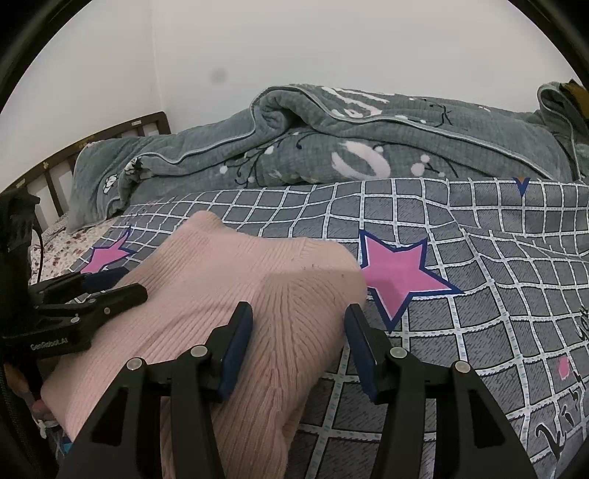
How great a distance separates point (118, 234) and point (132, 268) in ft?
0.594

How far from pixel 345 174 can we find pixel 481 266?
0.804 ft

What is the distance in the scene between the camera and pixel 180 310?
0.129 metres

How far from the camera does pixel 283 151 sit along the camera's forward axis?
1.213 ft

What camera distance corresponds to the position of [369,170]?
1.076ft

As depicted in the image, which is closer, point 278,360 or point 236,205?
point 278,360

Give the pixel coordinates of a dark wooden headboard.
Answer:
(78,146)

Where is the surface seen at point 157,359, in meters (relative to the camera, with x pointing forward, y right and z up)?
(0.095, -0.076, -0.058)

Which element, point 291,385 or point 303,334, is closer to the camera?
point 291,385

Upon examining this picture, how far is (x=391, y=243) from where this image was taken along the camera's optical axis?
241mm

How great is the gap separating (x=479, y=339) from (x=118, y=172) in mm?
917

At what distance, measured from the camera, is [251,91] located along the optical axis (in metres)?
0.703

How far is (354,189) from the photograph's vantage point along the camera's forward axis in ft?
0.996

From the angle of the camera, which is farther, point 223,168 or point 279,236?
point 223,168

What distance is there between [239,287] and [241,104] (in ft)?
2.890

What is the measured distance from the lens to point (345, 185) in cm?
31.9

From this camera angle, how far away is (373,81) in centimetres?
52.7

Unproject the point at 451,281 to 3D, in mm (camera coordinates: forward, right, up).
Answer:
(174, 141, -28)
